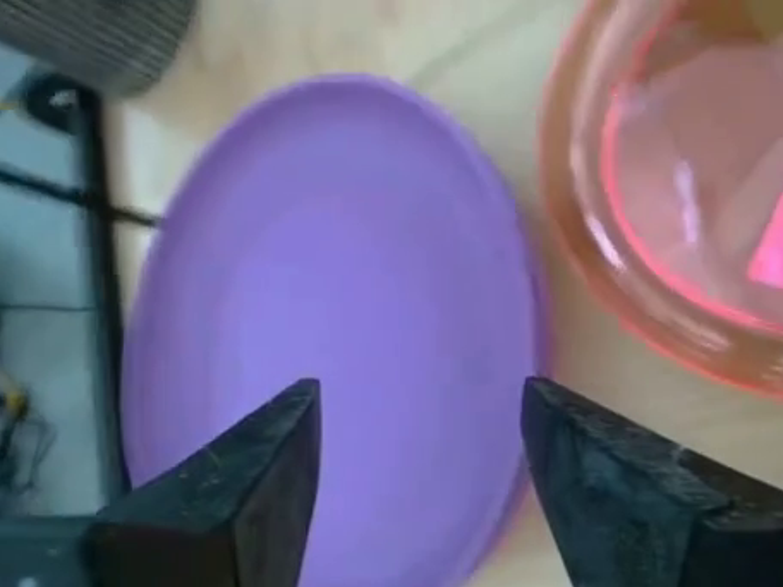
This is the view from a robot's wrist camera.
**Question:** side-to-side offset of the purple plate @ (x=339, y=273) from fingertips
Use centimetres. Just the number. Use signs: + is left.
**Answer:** 2.5

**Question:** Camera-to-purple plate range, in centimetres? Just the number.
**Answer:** 22.4

